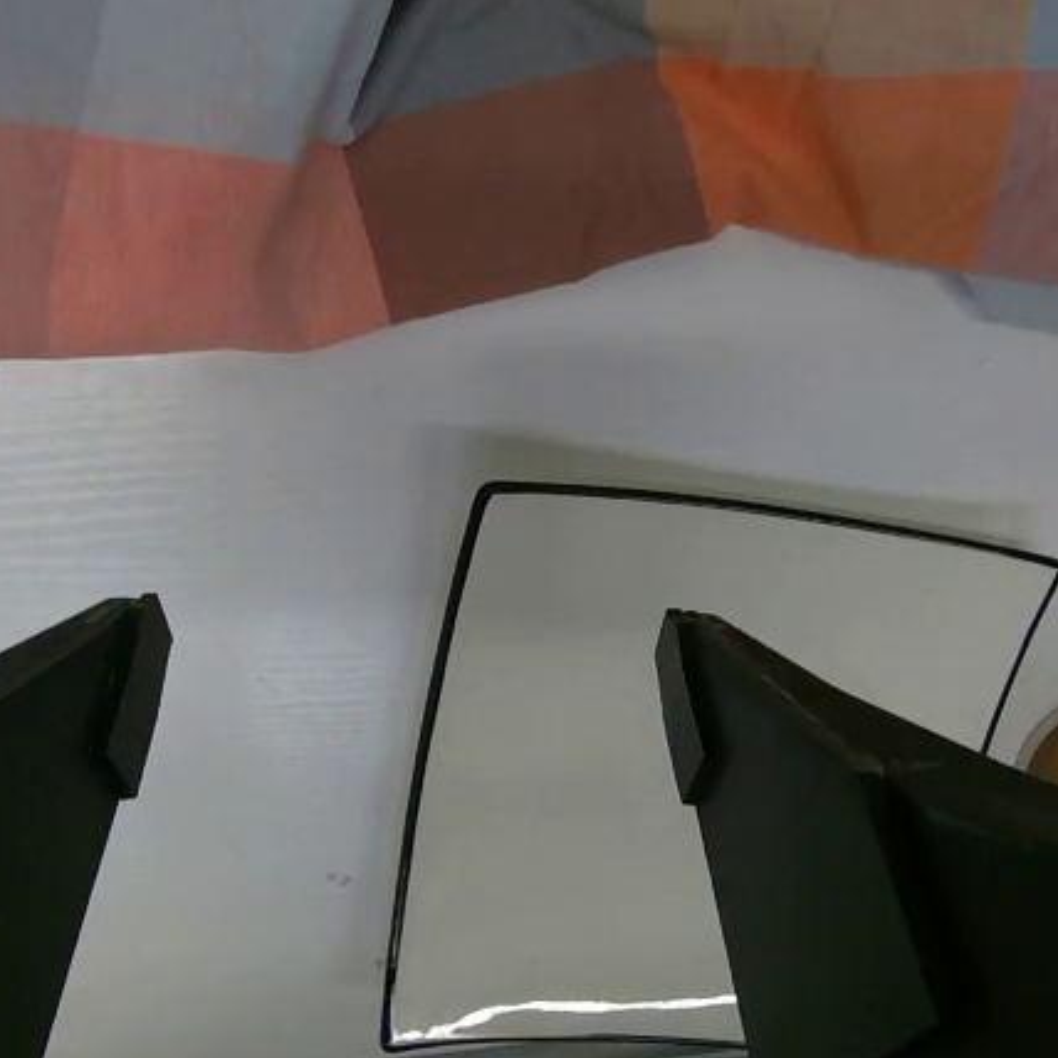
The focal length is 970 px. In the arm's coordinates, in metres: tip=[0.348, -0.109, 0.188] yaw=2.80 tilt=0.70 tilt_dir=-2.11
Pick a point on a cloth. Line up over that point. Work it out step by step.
Cloth: pixel (174, 132)
Going straight down, the gripper lands at: (344, 463)
Offset right in the image ~ -0.045 m
Offset up in the image ~ 0.094 m
Image right, in the arm's axes = (cos(yaw), sin(yaw)) = (cos(2.80), sin(2.80)) = (-0.942, 0.335)
Image up, in the arm's axes = (-sin(yaw), cos(yaw)) = (-0.335, -0.942)
Move = offset right * image right + offset up * image up = -0.045 * (-0.942, 0.335) + 0.094 * (-0.335, -0.942) = (0.011, -0.104) m
Target = tip + move = (0.348, -0.109) + (0.011, -0.104) = (0.359, -0.213) m
Distance to move = sqrt(0.011**2 + (-0.104)**2) = 0.105 m
Lined up before the move (within 0.02 m)? 0.105 >= 0.02, so no
